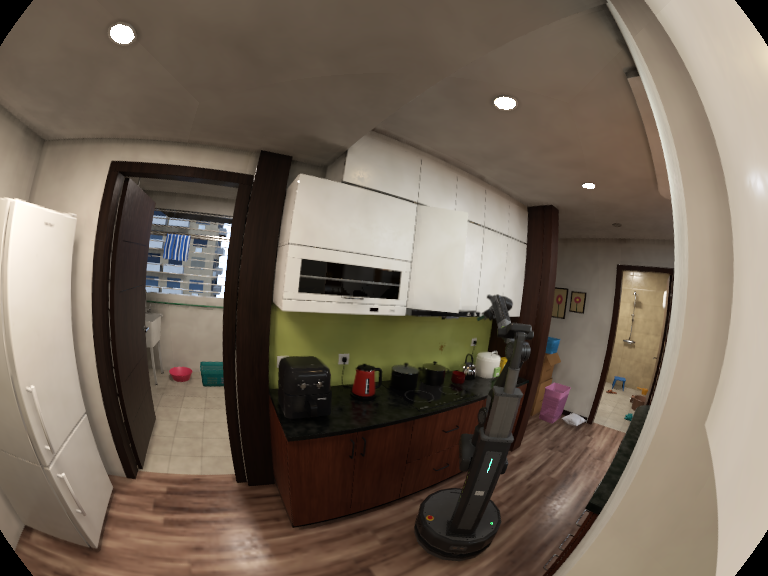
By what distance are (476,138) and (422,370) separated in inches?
69.39

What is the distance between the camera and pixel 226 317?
4.880 ft

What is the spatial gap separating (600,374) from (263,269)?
4.09 m

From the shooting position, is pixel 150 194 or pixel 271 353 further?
pixel 150 194

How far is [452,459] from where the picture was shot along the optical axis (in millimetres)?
1861

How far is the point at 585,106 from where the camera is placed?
83.7 centimetres

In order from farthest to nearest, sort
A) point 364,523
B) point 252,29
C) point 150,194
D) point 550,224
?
point 150,194 > point 550,224 > point 364,523 > point 252,29

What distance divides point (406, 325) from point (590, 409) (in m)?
3.10

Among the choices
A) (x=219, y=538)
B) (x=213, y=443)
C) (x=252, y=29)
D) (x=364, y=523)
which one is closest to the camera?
(x=252, y=29)

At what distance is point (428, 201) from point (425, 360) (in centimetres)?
136.1

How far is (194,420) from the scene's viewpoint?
7.064 ft

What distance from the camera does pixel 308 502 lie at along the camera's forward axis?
1239 millimetres

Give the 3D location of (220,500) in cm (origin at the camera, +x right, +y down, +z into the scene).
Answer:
(-116.3, 151.2, 128.0)

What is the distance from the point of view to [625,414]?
2.82 m

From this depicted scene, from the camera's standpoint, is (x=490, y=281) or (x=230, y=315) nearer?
(x=230, y=315)

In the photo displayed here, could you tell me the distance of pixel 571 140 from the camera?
1157mm

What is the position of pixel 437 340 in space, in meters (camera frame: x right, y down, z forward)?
(0.483, 0.474, 2.409)

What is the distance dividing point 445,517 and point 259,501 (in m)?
1.29

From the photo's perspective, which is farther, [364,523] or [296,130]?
[364,523]

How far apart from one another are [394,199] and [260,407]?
161.9 centimetres

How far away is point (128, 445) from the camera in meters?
1.13

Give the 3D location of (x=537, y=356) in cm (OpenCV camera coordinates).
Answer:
(149.0, 66.5, 231.4)

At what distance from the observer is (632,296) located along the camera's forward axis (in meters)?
4.12
